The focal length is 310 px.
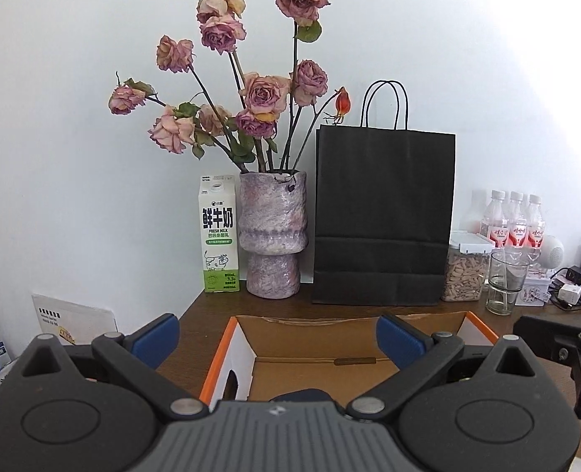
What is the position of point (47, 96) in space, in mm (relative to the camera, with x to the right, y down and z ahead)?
(-723, -425, 648)

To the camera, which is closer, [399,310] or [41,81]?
[399,310]

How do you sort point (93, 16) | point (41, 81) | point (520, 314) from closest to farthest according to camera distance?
point (520, 314), point (93, 16), point (41, 81)

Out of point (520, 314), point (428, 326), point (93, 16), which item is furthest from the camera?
point (93, 16)

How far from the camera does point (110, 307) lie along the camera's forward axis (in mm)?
795

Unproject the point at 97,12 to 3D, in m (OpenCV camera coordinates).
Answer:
(-0.532, -0.634, 0.571)

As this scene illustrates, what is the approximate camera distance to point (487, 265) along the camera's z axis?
540 mm

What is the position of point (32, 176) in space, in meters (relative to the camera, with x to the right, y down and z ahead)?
(-0.813, -0.192, 0.719)

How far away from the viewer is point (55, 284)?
31.75 inches

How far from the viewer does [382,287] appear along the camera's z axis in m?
0.567

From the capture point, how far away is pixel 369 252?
55.9 cm

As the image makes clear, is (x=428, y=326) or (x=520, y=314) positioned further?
(x=520, y=314)

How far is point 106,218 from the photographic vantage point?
72.3cm

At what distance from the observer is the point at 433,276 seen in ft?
1.801

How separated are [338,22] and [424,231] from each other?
47.5 centimetres

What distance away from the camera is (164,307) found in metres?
0.769

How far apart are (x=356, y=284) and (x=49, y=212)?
896mm

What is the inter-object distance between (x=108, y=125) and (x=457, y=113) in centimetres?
83.4

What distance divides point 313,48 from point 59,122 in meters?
0.721

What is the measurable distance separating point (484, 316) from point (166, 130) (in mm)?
649

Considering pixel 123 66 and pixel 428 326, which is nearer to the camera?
pixel 428 326

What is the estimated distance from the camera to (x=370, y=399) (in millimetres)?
62

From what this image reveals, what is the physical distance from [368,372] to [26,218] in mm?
1088
